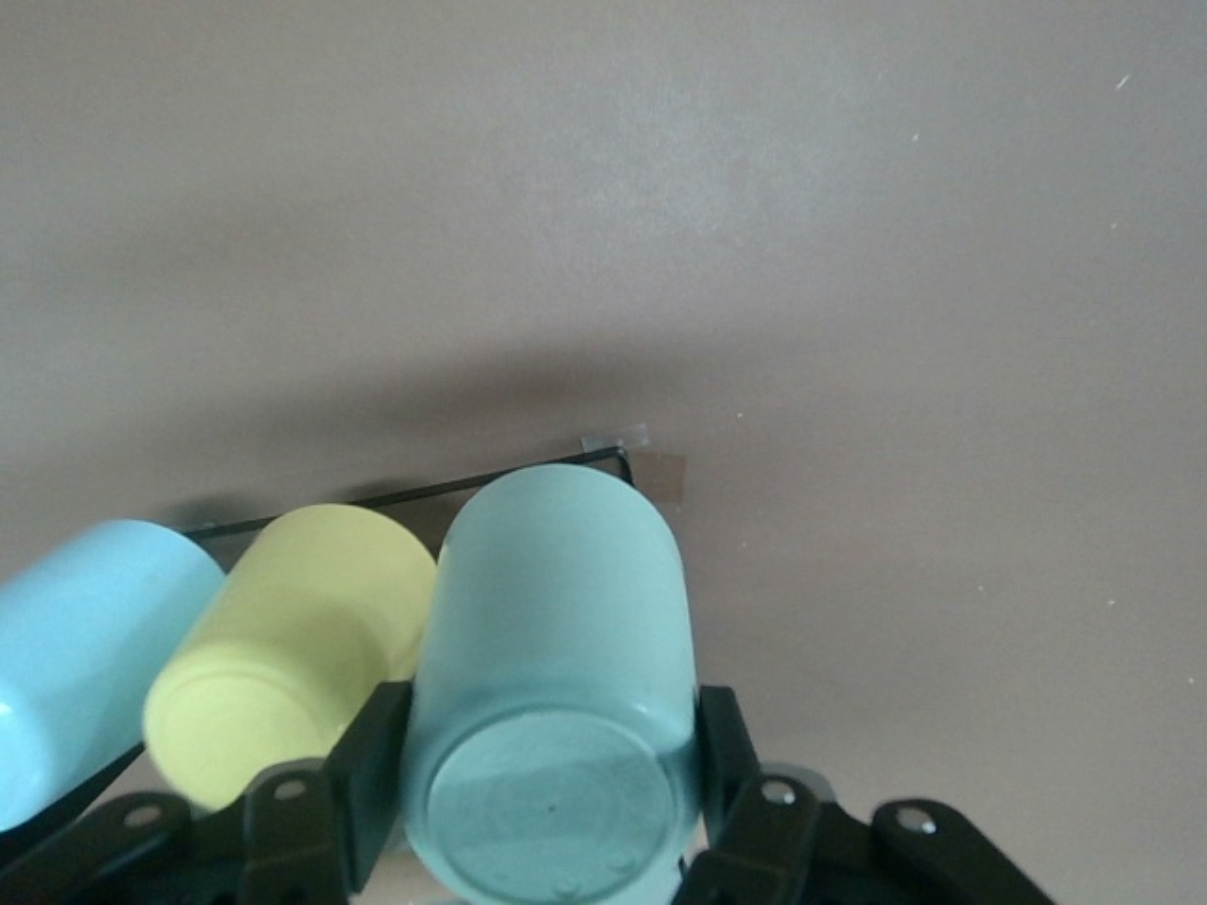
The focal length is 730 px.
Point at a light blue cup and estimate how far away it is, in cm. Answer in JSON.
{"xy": [85, 641], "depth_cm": 22.2}
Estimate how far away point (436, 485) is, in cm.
34.2
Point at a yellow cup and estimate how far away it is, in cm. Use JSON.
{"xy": [302, 641], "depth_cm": 20.5}
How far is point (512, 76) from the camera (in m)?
0.300
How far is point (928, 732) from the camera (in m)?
0.381
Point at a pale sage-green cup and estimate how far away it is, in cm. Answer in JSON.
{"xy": [547, 623], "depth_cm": 14.6}
